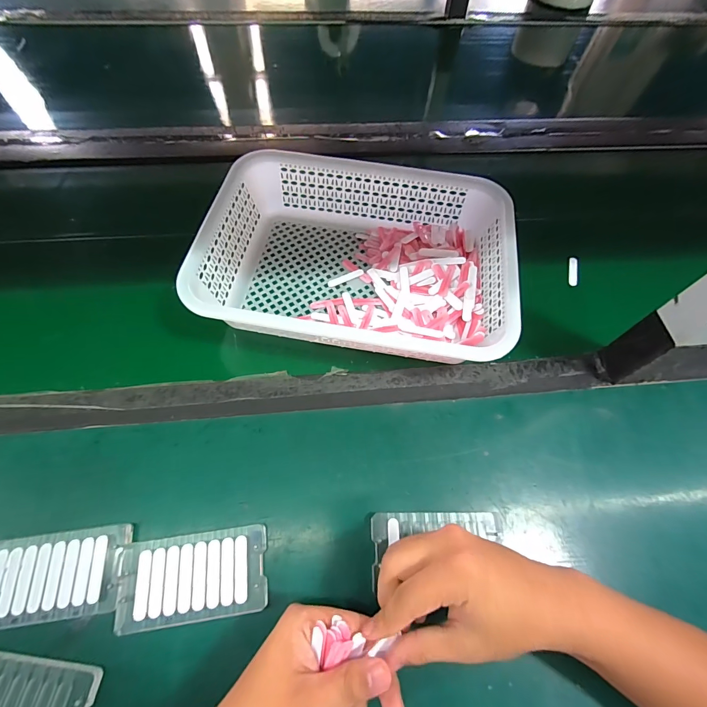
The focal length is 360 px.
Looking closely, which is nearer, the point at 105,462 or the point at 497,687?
the point at 497,687

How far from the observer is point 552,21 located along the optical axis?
92.7 centimetres

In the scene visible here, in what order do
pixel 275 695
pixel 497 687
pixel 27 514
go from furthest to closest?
1. pixel 27 514
2. pixel 497 687
3. pixel 275 695

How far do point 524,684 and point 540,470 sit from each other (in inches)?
7.05

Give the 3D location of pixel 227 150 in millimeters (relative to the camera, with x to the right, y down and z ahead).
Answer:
(-223, -359, 631)

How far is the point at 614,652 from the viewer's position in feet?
0.78

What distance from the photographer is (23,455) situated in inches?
14.26

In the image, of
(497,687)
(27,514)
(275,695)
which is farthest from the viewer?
(27,514)

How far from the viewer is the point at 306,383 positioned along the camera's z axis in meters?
0.41

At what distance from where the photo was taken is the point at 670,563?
34.1 centimetres

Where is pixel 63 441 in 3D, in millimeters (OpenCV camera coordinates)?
(-300, 91, 369)

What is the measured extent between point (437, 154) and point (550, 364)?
1.361 ft

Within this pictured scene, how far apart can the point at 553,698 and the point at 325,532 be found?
22.5 cm

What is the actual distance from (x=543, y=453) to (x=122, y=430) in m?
0.45

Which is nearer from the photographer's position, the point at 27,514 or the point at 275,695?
the point at 275,695

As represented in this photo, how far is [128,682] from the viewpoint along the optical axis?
11.43 inches

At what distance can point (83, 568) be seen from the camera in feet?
1.02

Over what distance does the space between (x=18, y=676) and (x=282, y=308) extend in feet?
1.31

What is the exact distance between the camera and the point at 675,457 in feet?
1.27

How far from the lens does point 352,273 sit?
19.17 inches

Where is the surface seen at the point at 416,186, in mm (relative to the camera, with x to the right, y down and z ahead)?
(84, -223, 476)

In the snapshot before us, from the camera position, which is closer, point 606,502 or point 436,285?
point 606,502

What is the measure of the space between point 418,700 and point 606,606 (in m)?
0.17
